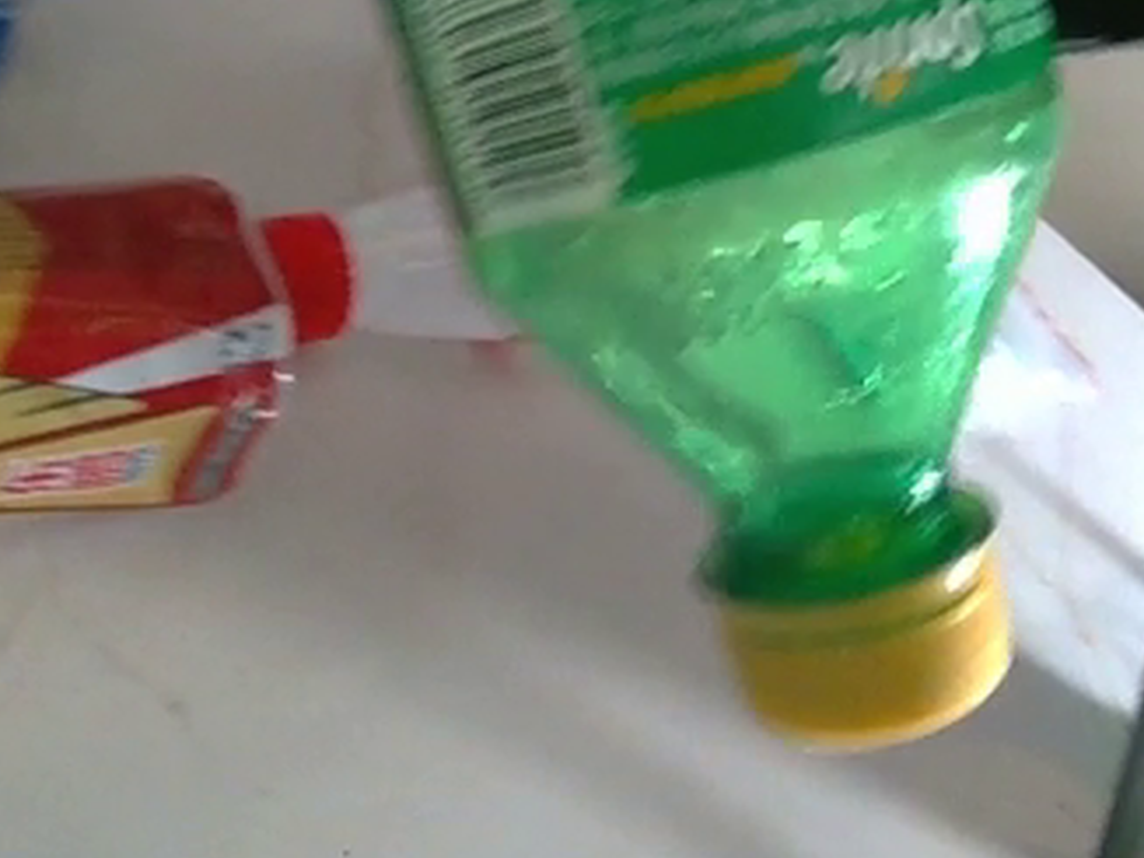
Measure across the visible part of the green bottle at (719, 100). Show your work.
Physical span ≈ 5.7 cm
Opposite edges: (449, 173), (1048, 13)
Span in the image = sqrt((1048 - 449)^2 + (173 - 13)^2) = 620 px
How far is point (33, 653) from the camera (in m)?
0.256
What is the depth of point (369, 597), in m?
0.301
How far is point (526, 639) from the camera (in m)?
0.315
